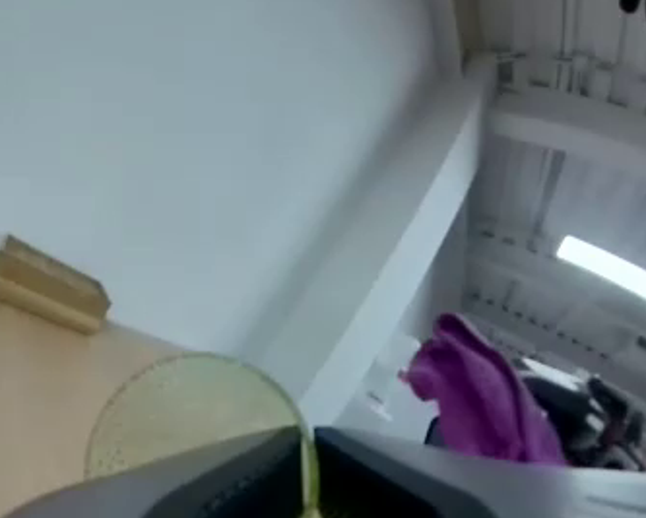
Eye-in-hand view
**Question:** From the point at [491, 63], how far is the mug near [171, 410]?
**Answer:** Approximately 198.4 cm.

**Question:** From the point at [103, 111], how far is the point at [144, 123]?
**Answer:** Approximately 8.8 cm.

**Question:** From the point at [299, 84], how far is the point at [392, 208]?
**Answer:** Approximately 59.2 cm.

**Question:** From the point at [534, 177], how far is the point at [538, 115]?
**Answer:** Approximately 76.1 cm.

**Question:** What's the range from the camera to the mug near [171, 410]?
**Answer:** Approximately 10.5 cm.

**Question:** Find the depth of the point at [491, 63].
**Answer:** Approximately 136.9 cm.

